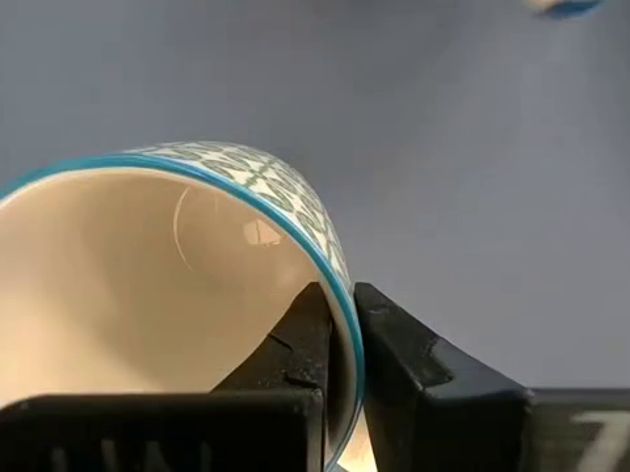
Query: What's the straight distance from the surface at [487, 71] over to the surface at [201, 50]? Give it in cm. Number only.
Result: 15.6
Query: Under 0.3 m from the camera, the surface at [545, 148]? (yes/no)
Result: yes
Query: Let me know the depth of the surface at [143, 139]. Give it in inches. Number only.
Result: 9.8
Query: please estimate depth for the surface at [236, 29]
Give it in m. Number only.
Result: 0.232
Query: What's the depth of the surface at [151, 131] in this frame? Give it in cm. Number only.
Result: 24.7
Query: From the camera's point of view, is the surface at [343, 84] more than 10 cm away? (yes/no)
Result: yes
